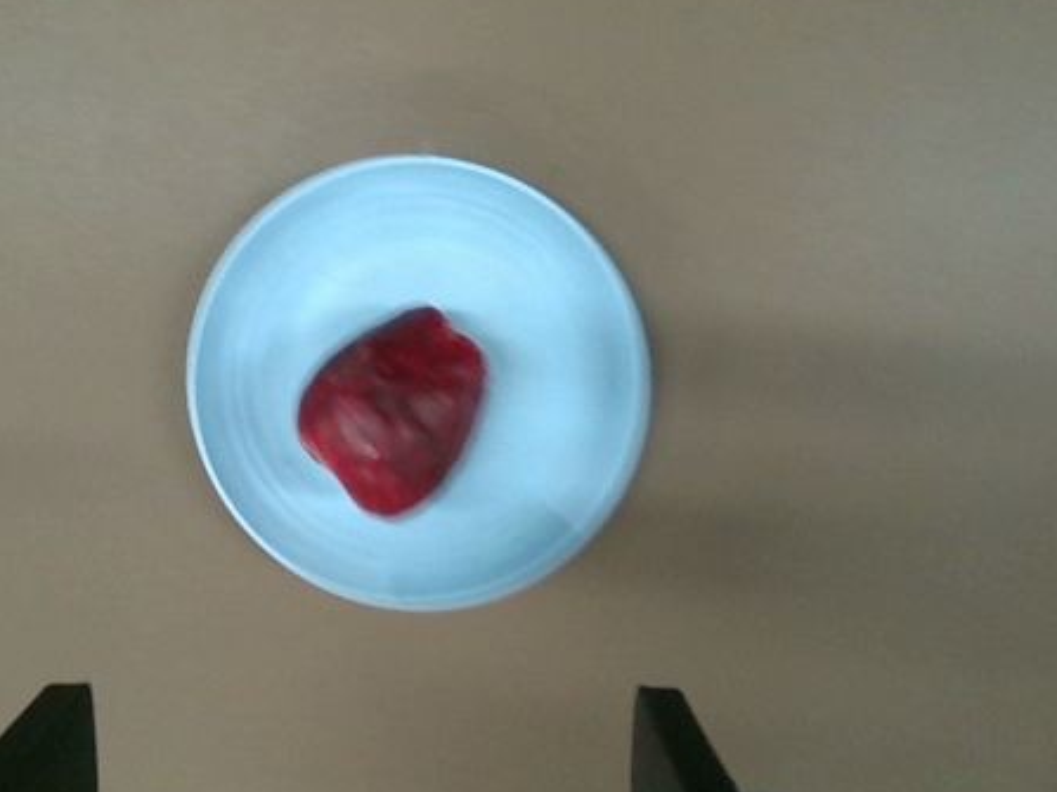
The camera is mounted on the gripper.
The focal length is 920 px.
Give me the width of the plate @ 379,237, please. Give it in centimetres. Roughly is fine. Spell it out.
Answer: twenty centimetres
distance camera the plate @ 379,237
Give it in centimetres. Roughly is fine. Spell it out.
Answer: forty centimetres
